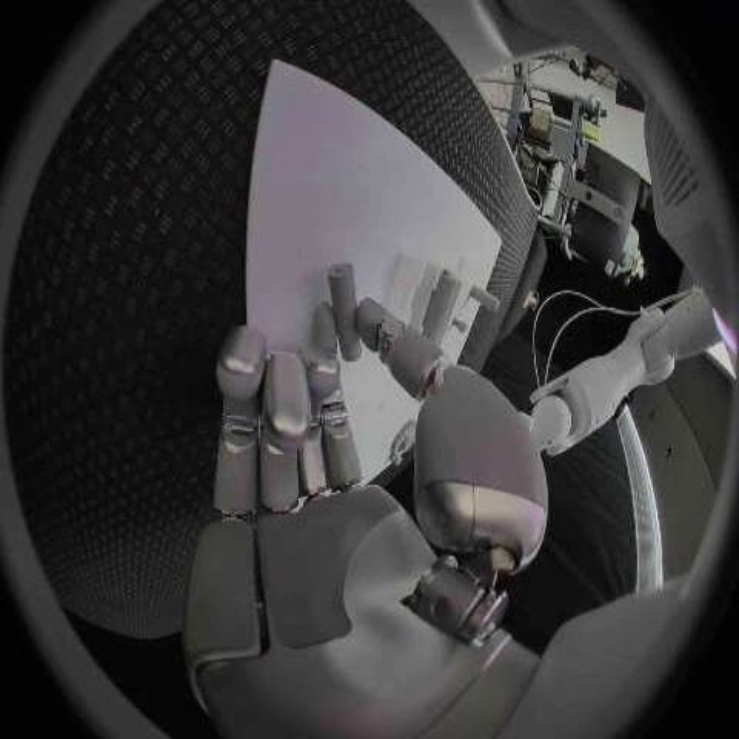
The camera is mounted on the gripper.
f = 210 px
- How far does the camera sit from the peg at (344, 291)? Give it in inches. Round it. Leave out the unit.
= 4
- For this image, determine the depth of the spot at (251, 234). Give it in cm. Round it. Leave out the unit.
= 8
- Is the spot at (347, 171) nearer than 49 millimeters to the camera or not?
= No
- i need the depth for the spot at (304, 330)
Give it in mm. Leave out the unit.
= 124
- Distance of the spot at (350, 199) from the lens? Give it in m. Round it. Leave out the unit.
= 0.10
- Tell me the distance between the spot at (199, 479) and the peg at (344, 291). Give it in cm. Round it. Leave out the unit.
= 15
